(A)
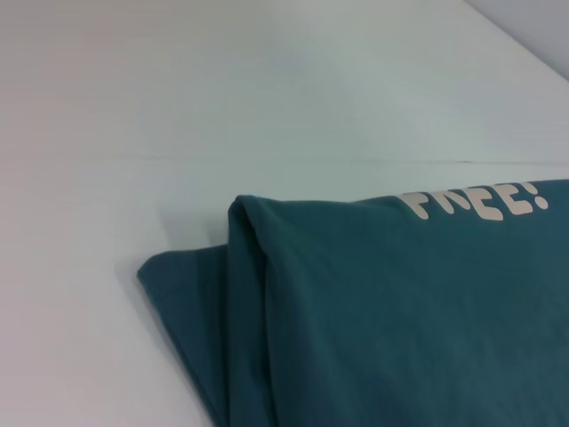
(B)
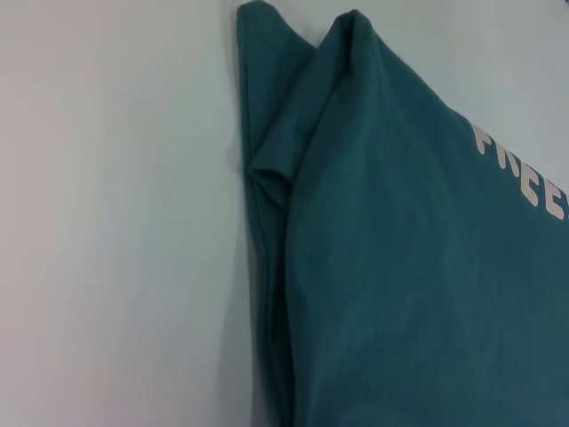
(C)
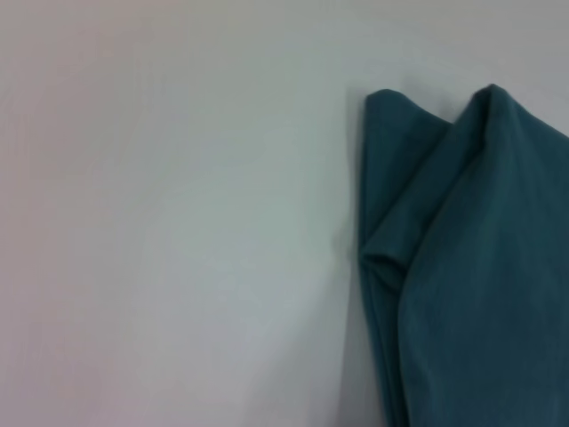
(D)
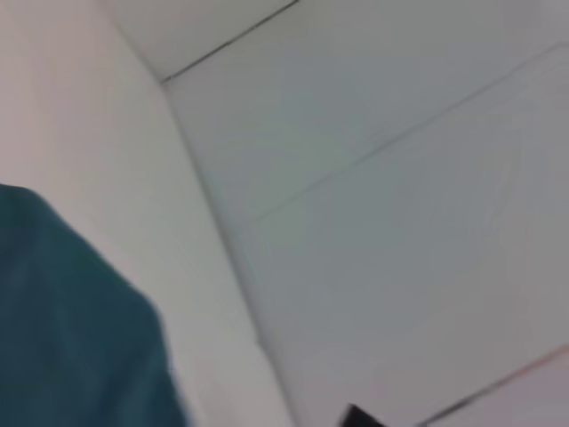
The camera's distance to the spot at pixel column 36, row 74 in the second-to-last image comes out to 24.3cm.
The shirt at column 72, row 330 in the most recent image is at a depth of 30.4cm.
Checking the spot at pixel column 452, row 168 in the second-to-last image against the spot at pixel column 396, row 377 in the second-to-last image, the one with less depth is the spot at pixel column 396, row 377 in the second-to-last image.
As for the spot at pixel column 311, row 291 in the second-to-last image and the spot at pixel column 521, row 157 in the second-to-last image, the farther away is the spot at pixel column 521, row 157 in the second-to-last image.
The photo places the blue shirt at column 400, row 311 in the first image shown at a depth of 33.9cm.
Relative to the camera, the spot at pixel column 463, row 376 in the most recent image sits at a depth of 65.1cm.
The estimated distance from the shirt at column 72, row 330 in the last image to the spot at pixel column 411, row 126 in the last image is 64.7cm.
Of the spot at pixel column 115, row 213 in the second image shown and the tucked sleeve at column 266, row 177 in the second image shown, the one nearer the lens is the spot at pixel column 115, row 213 in the second image shown.
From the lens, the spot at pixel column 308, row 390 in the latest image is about 70.7cm away.
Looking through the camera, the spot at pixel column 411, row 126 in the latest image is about 83.1cm away.
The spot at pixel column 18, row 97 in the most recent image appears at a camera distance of 43.4cm.
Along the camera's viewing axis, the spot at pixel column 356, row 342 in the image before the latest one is 24.8cm out.
